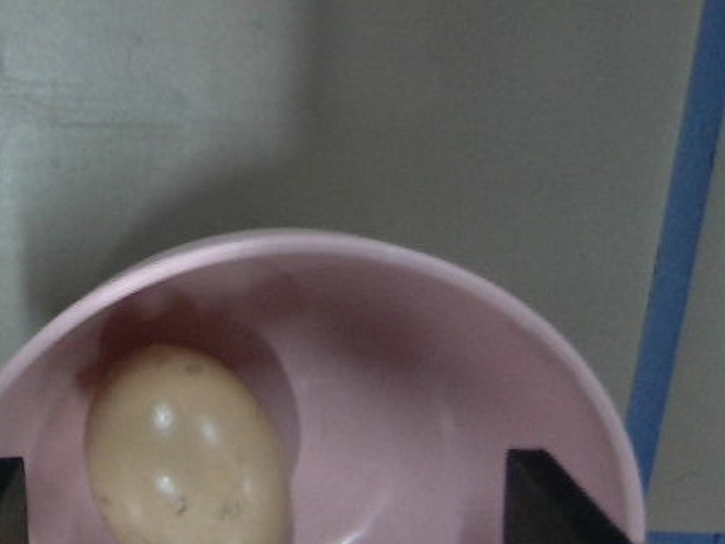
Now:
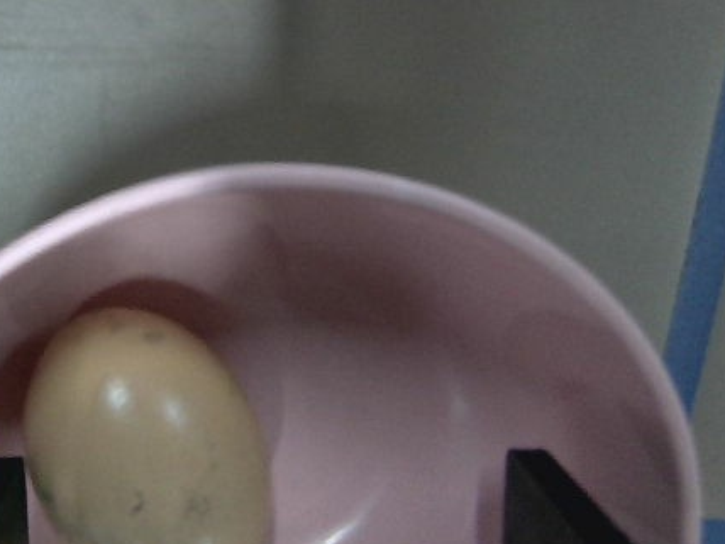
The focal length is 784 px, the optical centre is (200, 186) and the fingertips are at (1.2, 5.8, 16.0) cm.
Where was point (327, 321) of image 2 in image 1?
[339, 355]
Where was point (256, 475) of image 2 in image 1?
[278, 486]
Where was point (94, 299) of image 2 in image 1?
[145, 337]
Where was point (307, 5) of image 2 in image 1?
[321, 89]
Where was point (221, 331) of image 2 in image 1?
[248, 362]
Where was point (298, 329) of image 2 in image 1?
[315, 362]
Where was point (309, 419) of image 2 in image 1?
[323, 439]
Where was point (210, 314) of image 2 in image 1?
[240, 348]
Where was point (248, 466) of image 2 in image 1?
[271, 478]
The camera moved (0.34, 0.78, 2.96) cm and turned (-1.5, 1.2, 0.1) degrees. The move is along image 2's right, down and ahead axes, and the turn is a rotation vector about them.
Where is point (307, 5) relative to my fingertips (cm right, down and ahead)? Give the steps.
In image 1: (321, 89)
Lens distortion: small
Corrected for the turn = (321, 89) rotated by (1.5, -1.2, -0.1) degrees = (304, 68)
Shift in y = 68 - 5 = 63 px
Pixels from centre = 68 - 186 = -118 px
Depth = (focal length * move down - pixels from centre * move ahead) / shift = (784 * 0.78 - (-118) * 2.96) / 63 = (611.52 - (-349.28)) / 63 = 960.8 / 63 = 15.3 cm
Right of the camera = (x - centre x) * depth / focal length = (307 - 200) * 15.3 / 784 = 2.1 cm
Down from the camera = (y - centre y) * depth / focal length = (5 - 186) * 15.3 / 784 = -3.5 cm
Offset = (right, down, depth) - fingertips = (2.1, -3.5, 15.3) - (1.2, 5.8, 16.0) = (0.9, -9.3, -0.7) cm
If I closed now, would that point be between the fingertips? no
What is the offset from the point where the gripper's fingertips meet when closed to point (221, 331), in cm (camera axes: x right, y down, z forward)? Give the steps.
In image 1: (248, 362)
Lens distortion: small
Corrected for the turn = (248, 362) rotated by (1.5, -1.2, -0.1) degrees = (232, 340)
Shift in x = 232 - 221 = 11 px
Pixels from centre = 232 - 200 = 32 px
Depth = (focal length * move right - pixels from centre * move ahead) / shift = (784 * 0.34 - 32 * 2.96) / 11 = (266.56 - 94.72) / 11 = 171.84 / 11 = 15.6 cm
Right of the camera = (x - centre x) * depth / focal length = (221 - 200) * 15.6 / 784 = 0.4 cm
Down from the camera = (y - centre y) * depth / focal length = (331 - 186) * 15.6 / 784 = 2.9 cm
Offset = (right, down, depth) - fingertips = (0.4, 2.9, 15.6) - (1.2, 5.8, 16.0) = (-0.8, -2.9, -0.4) cm
If I closed now, would that point be between the fingertips? no
